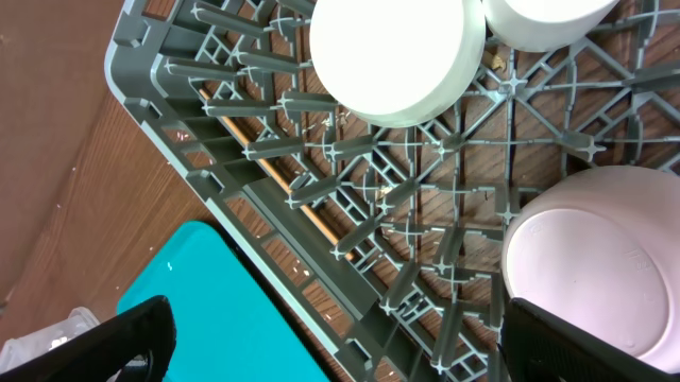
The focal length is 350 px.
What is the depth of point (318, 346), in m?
0.40
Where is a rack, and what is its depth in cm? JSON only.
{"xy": [320, 191], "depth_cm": 29.6}
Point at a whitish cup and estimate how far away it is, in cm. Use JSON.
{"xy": [547, 16], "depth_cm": 15.3}
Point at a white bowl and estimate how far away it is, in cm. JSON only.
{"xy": [388, 53], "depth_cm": 20.7}
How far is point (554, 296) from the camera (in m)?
0.20
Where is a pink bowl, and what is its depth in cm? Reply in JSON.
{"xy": [595, 266], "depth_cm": 17.6}
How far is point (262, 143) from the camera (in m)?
0.29
